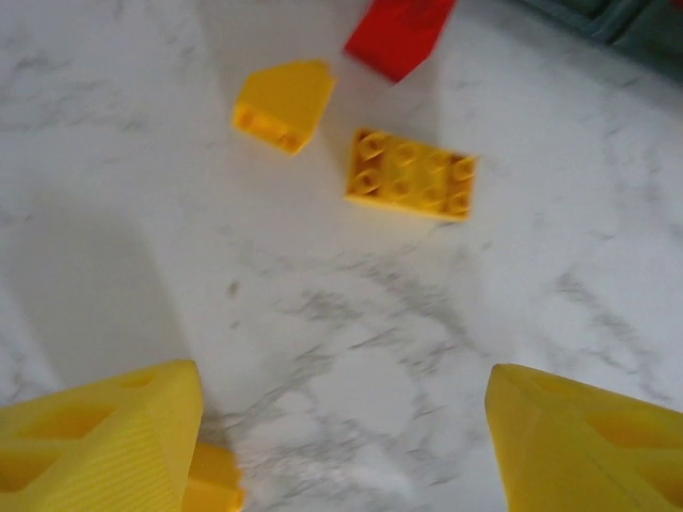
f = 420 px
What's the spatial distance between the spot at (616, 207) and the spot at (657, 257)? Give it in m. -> The spot at (657, 257) lies at a distance from the spot at (616, 207) of about 0.048 m.
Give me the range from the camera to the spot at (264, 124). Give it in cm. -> The distance between the lens and the spot at (264, 124) is 17.7 cm.
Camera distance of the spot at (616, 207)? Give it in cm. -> The spot at (616, 207) sits 25.5 cm from the camera.
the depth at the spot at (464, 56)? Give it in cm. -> Looking through the camera, the spot at (464, 56) is about 22.1 cm away.
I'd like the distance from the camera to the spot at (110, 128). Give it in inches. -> From the viewpoint of this photo, the spot at (110, 128) is 6.8 in away.
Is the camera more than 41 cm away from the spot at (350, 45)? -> no
